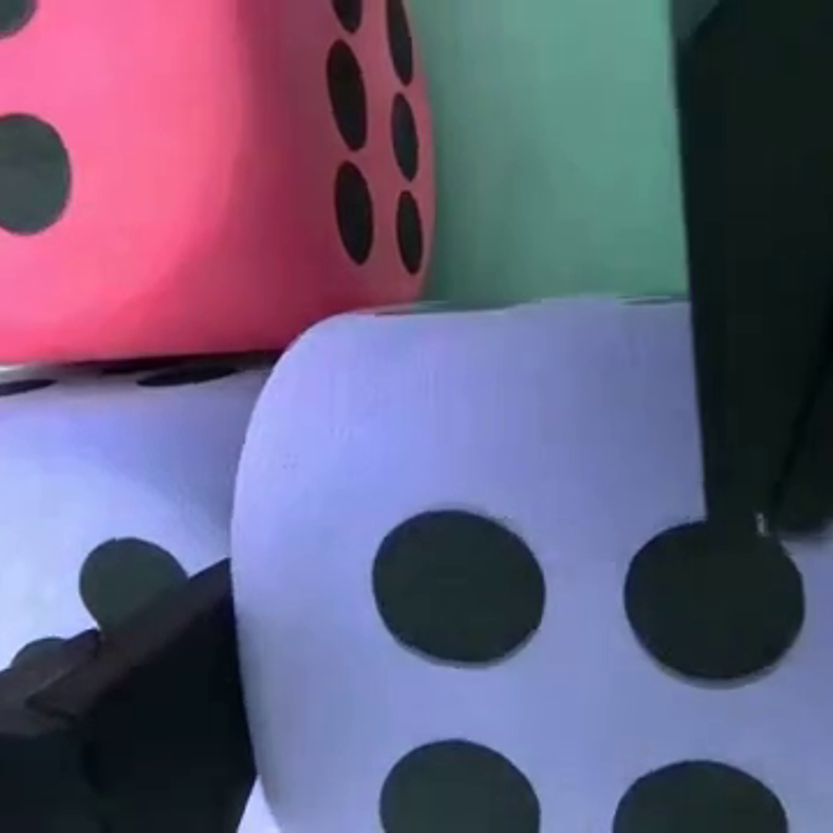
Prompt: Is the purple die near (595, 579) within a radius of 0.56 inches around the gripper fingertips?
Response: No

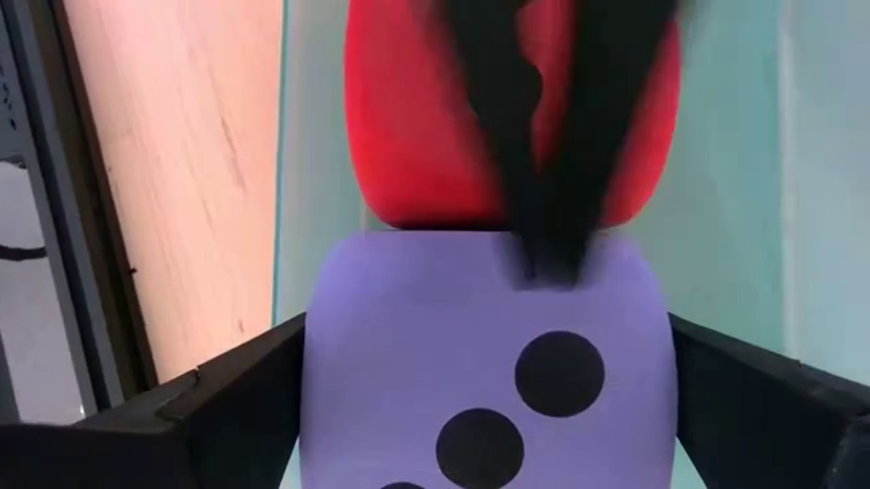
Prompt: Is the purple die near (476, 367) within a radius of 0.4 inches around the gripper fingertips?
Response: No

